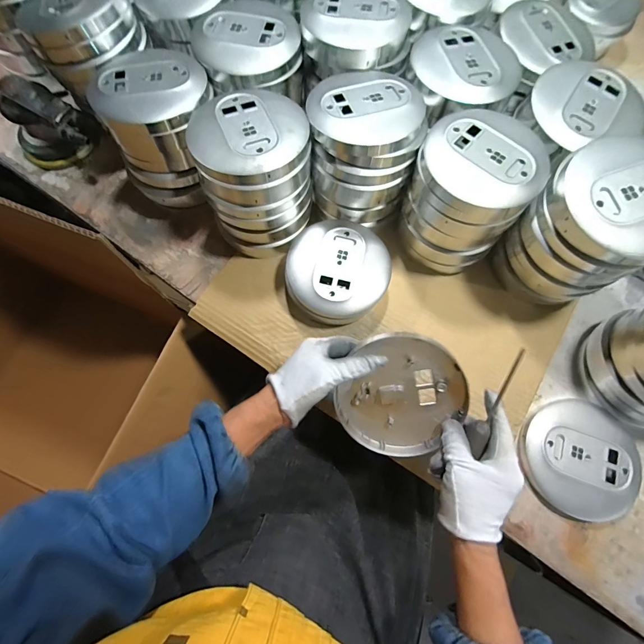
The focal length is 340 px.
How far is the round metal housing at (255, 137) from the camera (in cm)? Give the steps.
Endpoints: (186, 137), (309, 137)
Actual size ≈ 14.2 cm
Size in pixels = 309 - 186 = 123 px
Distance from the camera = focal length × actual size / size in pixels = 340 × 14.2 / 123 = 39.3 cm
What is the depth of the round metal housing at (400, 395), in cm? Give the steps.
Endpoints: (333, 395), (469, 395)
Actual size ≈ 14.7 cm
Size in pixels = 469 - 333 = 136 px
Distance from the camera = focal length × actual size / size in pixels = 340 × 14.7 / 136 = 36.8 cm
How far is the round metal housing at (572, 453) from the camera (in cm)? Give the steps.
Endpoints: (579, 399), (580, 521)
Actual size ≈ 14.9 cm
Size in pixels = √((580 - 579)² + (521 - 399)²) = 122 px
Distance from the camera = focal length × actual size / size in pixels = 340 × 14.9 / 122 = 41.5 cm
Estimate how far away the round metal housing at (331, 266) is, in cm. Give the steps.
Endpoints: (284, 272), (391, 272)
Actual size ≈ 14.6 cm
Size in pixels = 391 - 284 = 107 px
Distance from the camera = focal length × actual size / size in pixels = 340 × 14.6 / 107 = 46.4 cm
